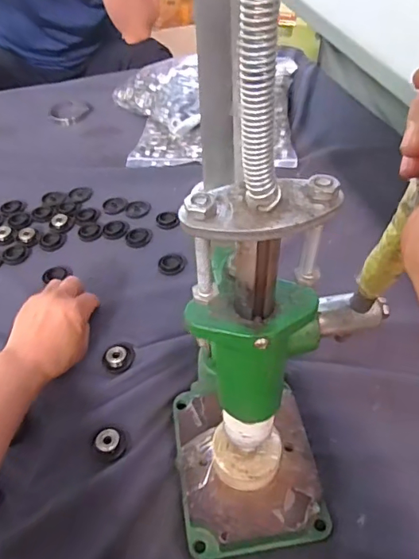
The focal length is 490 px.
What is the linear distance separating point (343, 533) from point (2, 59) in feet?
4.29

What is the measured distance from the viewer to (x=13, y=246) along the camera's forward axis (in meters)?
0.65

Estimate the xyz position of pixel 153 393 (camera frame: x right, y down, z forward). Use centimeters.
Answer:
(-5.7, 11.5, 49.2)

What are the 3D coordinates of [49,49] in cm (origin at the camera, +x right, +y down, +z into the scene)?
(-39.5, -56.8, 118.4)

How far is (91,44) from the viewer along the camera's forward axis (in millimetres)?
1230

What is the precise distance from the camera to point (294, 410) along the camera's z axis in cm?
44.9

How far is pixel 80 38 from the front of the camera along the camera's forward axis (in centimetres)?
120.4

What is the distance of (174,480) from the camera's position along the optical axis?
0.43 meters

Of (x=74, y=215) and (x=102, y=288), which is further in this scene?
(x=74, y=215)

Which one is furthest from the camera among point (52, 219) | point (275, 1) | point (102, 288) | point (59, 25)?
point (59, 25)

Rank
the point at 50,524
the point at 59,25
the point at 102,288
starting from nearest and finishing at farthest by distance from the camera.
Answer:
the point at 50,524 < the point at 102,288 < the point at 59,25

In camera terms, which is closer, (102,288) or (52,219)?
(102,288)

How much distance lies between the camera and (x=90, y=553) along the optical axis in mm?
394

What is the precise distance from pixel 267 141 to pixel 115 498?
35.7 centimetres

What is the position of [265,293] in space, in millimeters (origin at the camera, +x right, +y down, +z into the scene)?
(30, 7, 260)

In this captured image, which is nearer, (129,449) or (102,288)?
(129,449)

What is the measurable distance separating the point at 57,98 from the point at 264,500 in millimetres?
809

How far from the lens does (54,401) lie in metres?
0.50

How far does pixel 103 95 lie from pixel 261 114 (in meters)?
0.81

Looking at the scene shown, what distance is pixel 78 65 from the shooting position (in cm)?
125.0

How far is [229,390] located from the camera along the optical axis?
32.2cm

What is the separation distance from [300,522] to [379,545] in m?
0.08

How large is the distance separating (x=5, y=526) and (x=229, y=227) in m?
0.35
